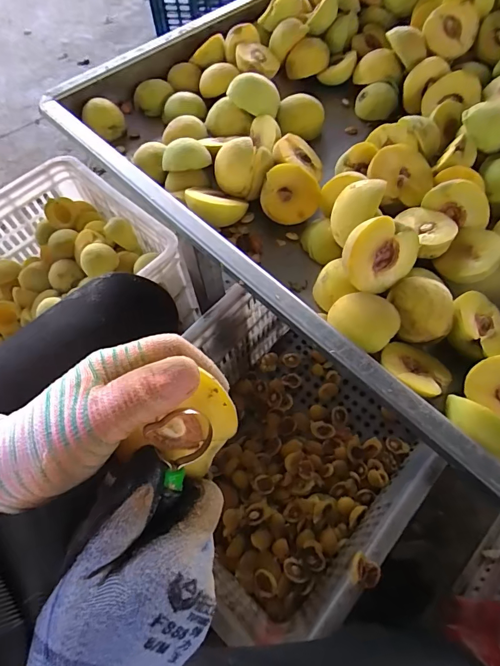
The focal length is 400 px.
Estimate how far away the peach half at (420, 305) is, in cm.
35.9
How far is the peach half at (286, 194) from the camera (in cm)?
46.0
